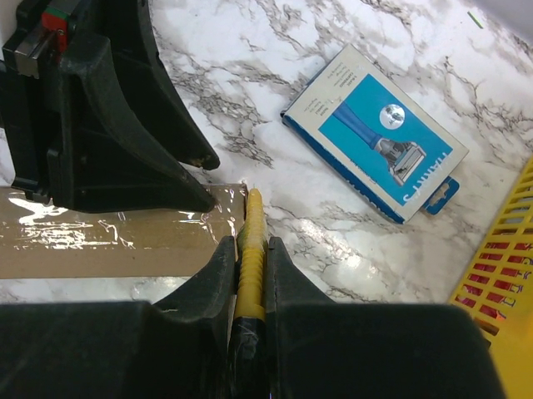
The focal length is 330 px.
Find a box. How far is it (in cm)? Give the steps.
Location: (354, 116)
Endpoints: (312, 79), (447, 201)
Span in the image = √((447 - 312)² + (201 - 79)²) = 182 px
Real span ≈ 21.5 cm
Distance = focal length · real span / span in the image = 330 · 21.5 / 182 = 39.0 cm
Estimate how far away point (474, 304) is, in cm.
35.1
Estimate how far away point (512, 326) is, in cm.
28.1
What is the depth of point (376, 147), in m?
0.379
